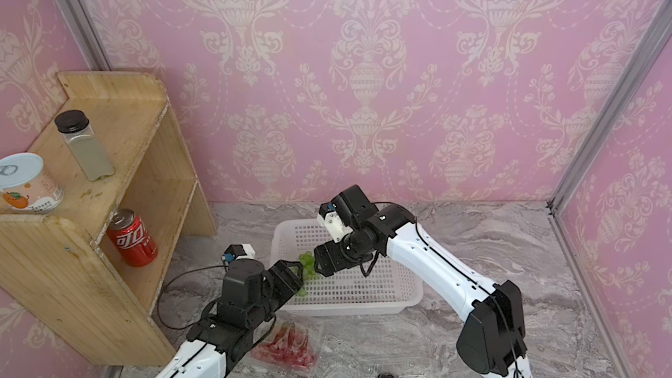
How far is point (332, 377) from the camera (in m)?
0.898
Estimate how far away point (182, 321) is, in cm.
98.8
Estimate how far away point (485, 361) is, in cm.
59.2
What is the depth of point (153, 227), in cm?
89.8
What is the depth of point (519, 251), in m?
1.122
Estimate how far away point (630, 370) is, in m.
0.957
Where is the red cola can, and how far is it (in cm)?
(136, 246), 77.2 cm
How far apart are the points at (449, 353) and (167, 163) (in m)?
0.791
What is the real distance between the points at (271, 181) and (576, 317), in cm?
88.4
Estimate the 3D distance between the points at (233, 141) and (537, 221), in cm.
90.4
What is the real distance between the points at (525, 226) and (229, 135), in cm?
87.0
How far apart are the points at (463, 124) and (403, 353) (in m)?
0.598
